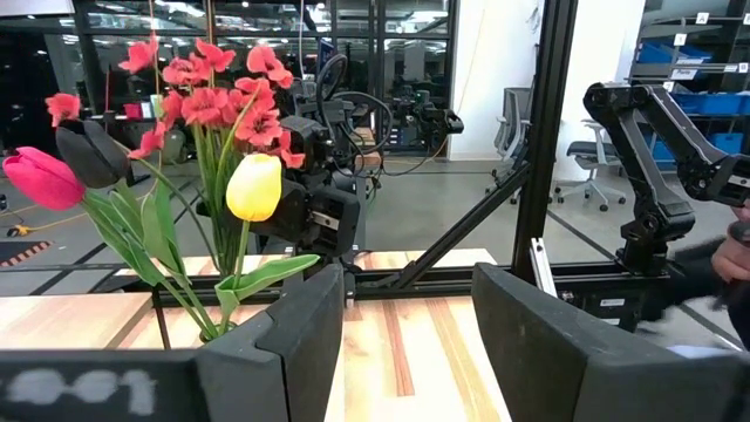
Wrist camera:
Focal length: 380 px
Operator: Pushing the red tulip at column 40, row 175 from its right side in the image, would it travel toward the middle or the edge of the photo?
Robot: the edge
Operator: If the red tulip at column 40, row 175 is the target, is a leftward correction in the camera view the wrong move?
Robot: no
